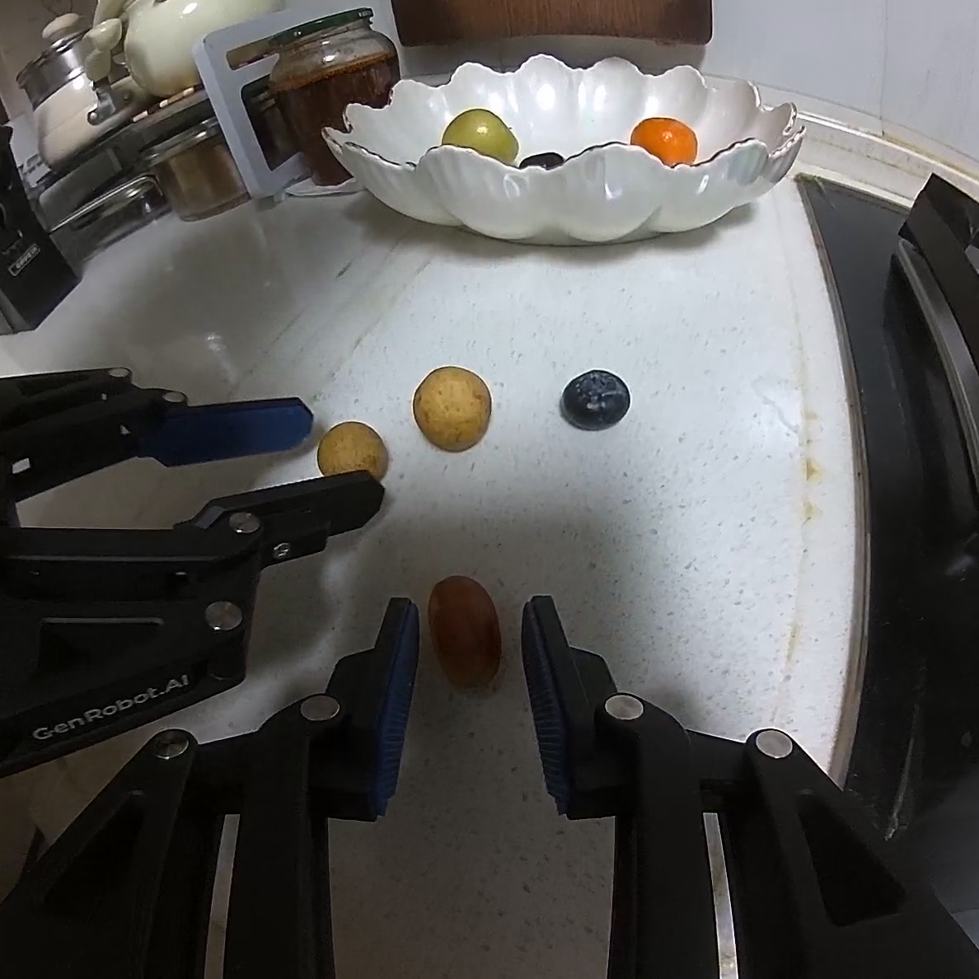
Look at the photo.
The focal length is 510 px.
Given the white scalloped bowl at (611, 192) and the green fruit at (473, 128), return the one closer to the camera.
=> The white scalloped bowl, it seems.
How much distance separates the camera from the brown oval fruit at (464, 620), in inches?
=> About 4.8 in from the camera.
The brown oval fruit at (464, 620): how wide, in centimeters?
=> Around 1.7 cm across.
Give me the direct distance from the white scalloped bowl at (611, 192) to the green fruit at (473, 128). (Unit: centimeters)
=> It comes to 14.1 cm.
